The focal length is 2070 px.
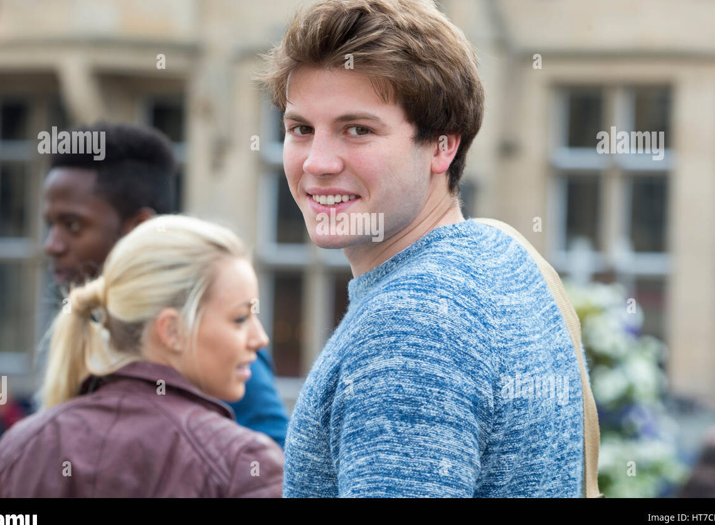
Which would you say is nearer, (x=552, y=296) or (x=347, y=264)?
(x=552, y=296)

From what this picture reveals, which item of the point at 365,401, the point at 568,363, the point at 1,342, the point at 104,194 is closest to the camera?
the point at 365,401

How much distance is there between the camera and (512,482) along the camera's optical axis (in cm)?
244

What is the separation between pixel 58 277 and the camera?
17.5ft

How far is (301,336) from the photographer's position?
50.8 ft

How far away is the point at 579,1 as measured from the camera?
14499mm

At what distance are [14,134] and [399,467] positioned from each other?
15010mm

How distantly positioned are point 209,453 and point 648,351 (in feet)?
18.3

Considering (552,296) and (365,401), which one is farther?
(552,296)

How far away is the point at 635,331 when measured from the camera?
9.08 m

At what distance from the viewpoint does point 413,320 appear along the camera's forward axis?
7.56ft

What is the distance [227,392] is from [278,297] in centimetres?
1127

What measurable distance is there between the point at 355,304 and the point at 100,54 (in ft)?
41.6

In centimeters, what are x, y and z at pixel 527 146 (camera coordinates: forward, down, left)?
(1469, -82, -121)

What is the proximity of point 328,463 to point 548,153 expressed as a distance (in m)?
12.4

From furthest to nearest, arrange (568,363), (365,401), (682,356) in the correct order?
(682,356)
(568,363)
(365,401)

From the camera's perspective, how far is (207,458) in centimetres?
367

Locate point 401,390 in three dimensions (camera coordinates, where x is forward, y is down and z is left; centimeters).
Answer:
(225, 14, -5)

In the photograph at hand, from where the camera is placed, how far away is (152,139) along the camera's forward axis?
5.68 meters

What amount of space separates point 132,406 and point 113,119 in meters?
12.2

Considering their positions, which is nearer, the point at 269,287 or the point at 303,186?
the point at 303,186

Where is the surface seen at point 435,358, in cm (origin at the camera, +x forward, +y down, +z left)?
(226, 10, -9)
